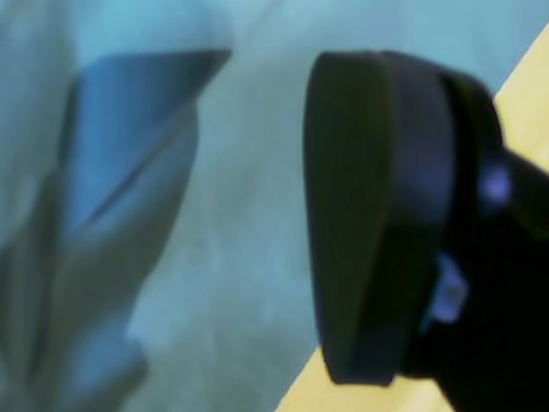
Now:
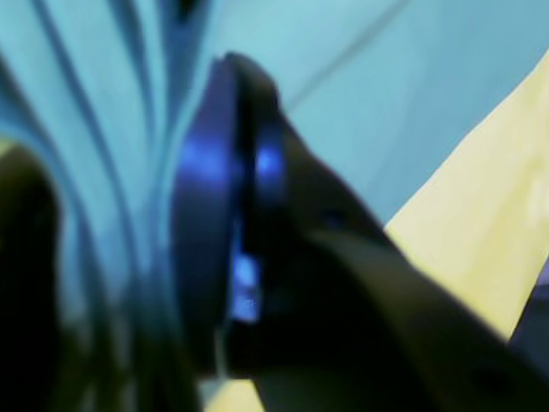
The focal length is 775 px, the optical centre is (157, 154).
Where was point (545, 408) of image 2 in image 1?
on the gripper
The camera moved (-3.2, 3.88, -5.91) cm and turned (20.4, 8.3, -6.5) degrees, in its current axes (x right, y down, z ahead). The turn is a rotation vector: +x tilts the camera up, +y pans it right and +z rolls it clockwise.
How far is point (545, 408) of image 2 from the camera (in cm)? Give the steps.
Same point in image 1: it moves with the camera, so can't triangulate
Estimated depth ~ 6.4 cm
